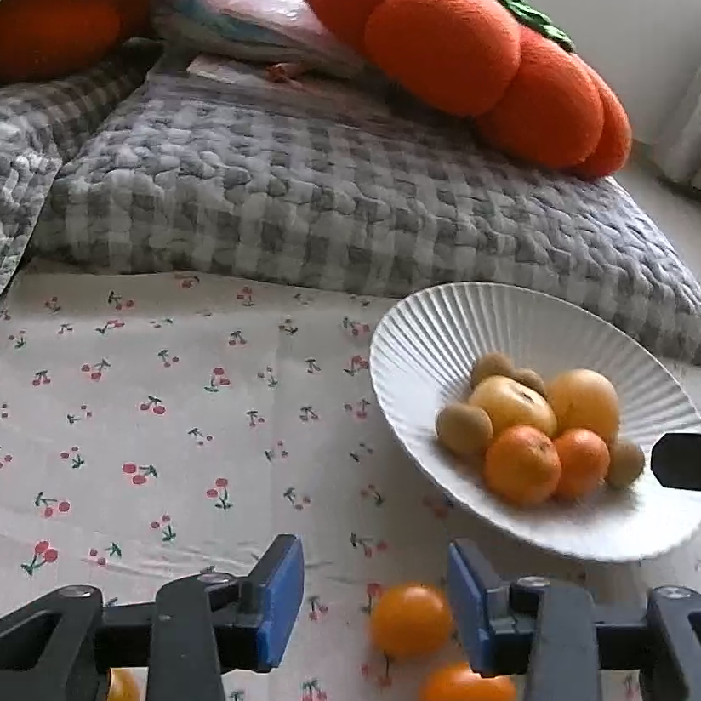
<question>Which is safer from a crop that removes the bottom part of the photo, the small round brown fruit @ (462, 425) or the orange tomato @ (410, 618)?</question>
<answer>the small round brown fruit</answer>
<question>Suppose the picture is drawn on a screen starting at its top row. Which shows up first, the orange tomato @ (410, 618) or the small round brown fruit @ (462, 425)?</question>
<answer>the small round brown fruit</answer>
